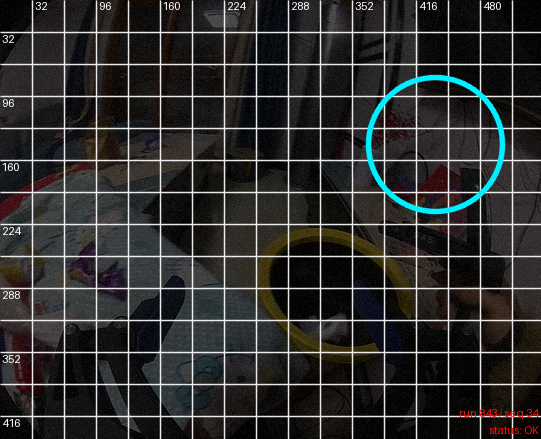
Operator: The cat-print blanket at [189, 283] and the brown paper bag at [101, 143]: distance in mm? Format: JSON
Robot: {"value_mm": 952}
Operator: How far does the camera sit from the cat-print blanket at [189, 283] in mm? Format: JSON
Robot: {"value_mm": 198}
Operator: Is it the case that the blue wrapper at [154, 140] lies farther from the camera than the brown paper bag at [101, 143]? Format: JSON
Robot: {"value": true}
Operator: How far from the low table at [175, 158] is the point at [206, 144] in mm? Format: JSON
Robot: {"value_mm": 330}
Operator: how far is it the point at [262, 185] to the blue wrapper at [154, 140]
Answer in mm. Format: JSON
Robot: {"value_mm": 1012}
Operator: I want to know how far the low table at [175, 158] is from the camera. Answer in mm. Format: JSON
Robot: {"value_mm": 926}
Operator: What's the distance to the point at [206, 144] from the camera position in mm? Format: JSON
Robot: {"value_mm": 1199}
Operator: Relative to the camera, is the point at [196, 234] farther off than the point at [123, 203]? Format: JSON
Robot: {"value": true}
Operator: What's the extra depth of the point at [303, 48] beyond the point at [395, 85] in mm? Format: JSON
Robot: {"value_mm": 560}
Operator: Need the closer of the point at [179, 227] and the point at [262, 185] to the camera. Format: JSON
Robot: {"value": "point at [179, 227]"}
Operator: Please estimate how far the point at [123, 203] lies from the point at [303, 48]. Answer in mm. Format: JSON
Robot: {"value_mm": 2105}
